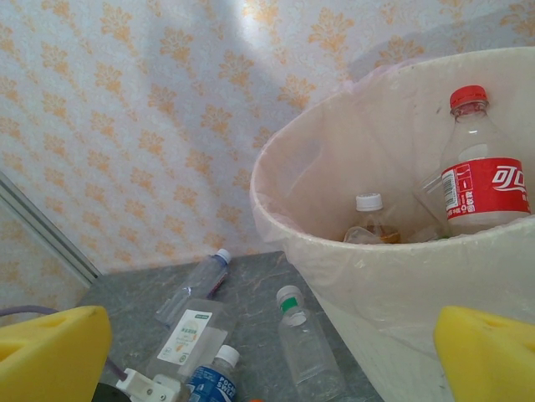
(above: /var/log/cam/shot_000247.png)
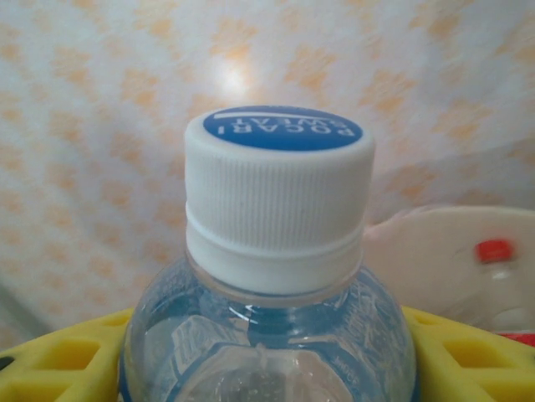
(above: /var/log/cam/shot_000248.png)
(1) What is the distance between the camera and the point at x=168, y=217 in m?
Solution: 0.533
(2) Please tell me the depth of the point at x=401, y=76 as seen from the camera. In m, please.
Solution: 0.364
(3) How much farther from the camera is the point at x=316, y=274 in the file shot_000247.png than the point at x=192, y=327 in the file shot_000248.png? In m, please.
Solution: 0.140
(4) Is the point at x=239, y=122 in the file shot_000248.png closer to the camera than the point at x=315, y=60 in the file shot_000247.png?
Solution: yes
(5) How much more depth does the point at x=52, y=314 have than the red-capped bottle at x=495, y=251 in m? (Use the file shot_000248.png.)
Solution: 0.447
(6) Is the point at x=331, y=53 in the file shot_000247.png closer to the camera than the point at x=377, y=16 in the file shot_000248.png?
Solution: no
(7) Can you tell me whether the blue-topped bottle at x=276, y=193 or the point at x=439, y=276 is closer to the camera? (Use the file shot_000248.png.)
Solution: blue-topped bottle at x=276, y=193
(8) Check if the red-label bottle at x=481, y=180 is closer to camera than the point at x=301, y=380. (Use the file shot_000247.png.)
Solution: yes
